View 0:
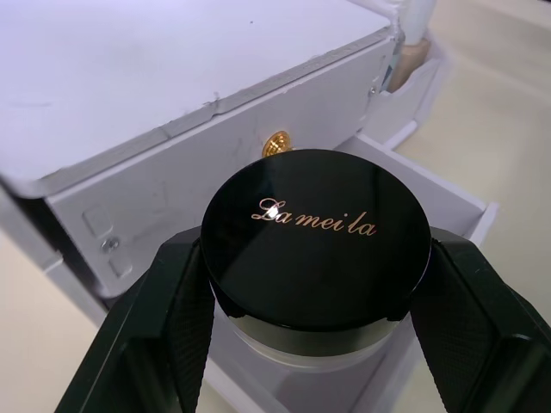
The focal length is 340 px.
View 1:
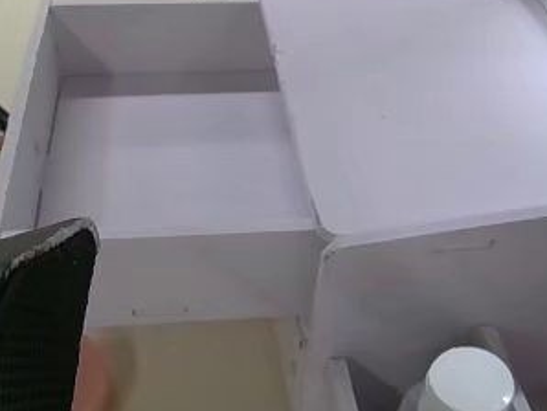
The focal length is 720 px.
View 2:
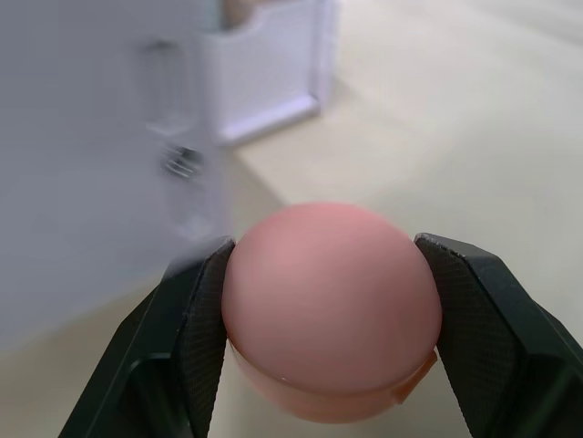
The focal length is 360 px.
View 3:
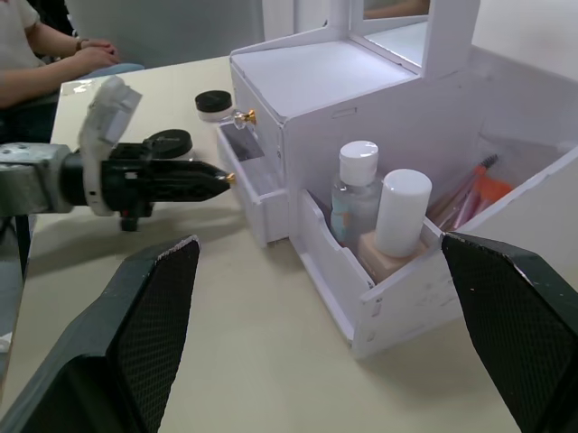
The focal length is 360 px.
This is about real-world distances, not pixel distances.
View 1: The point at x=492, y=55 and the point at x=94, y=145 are 6.7 in apart.
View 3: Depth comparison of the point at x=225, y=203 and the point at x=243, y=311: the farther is the point at x=225, y=203.
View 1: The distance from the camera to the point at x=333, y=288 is 9.1 in.
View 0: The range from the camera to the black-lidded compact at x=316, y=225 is 3.1 in.
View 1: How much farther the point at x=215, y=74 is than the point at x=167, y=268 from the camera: 4.3 in.
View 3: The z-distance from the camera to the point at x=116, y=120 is 10.7 in.
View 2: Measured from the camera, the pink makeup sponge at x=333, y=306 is 2.9 in away.
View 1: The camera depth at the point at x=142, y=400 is 12.2 in.
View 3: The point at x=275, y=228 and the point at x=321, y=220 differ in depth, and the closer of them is the point at x=321, y=220.
